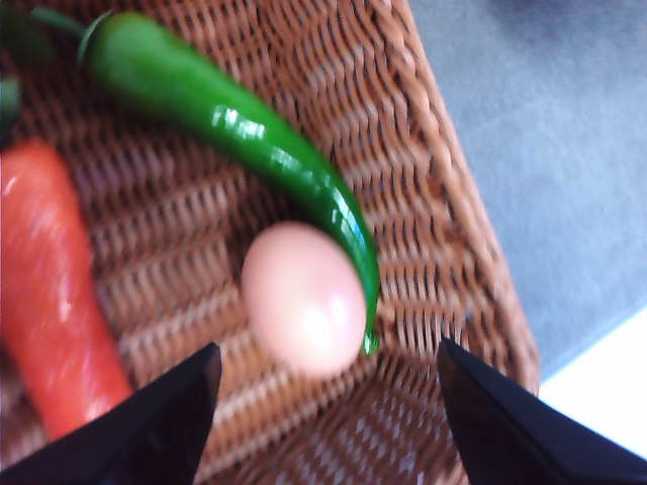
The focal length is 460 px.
Prompt: What's the range from the camera to the pinkish egg at (304, 297)?
Response: 165mm

Prompt: Which is nearest the camera out of the red vegetable at (51, 293) and the brown wicker basket at (445, 232)?
Response: The red vegetable

Prompt: Does the pinkish egg at (304, 297) surpass 30mm in width? Reply YES or NO.
Response: YES

Prompt: Longest visible extent of the pinkish egg at (304, 297)?
Response: 64mm

Prompt: how far apart the brown wicker basket at (445, 232) and the pinkish egg at (304, 297)
Response: 62mm

Prompt: What is the Euclidean distance between the long green chili at (254, 141) and the red vegetable at (51, 293)?
Response: 82mm

